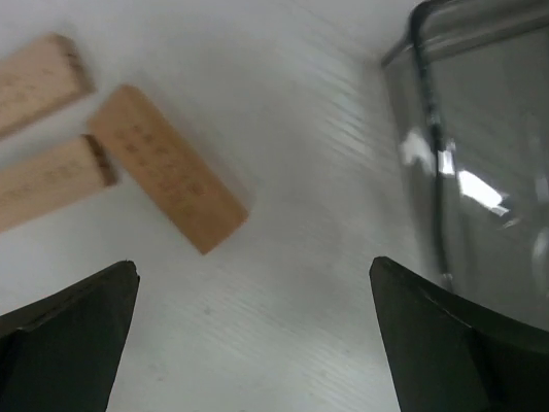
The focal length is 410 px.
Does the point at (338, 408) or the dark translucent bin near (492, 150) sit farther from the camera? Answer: It would be the point at (338, 408).
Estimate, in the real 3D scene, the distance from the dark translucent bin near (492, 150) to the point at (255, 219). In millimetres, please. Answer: Roughly 105 millimetres in a straight line.
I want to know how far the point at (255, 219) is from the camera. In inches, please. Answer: Roughly 7.3 inches.
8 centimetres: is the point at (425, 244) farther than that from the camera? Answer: yes
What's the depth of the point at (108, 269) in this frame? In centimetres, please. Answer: It's 13.0 centimetres away.
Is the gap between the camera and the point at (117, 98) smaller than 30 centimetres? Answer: yes
